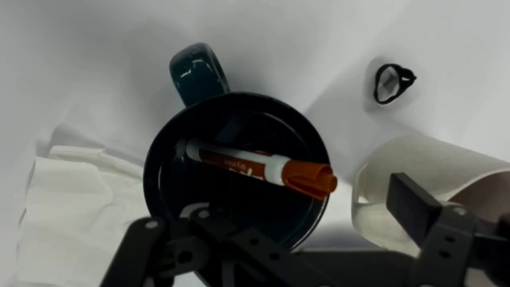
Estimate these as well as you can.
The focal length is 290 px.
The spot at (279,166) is 9 cm above the tabletop.
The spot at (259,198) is 7 cm above the tabletop.
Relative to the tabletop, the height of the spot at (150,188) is 9 cm.
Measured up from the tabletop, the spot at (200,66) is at 8 cm.
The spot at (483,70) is 0 cm above the tabletop.
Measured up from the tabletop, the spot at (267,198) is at 7 cm.
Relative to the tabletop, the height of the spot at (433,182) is 8 cm.
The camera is 24 cm above the tabletop.
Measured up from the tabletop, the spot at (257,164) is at 8 cm.
